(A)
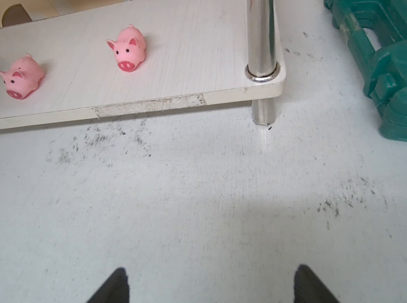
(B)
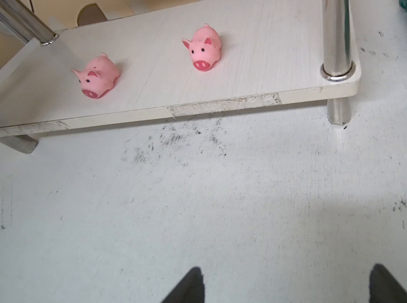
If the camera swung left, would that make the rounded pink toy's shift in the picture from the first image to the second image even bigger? yes
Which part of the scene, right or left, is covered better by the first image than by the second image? right
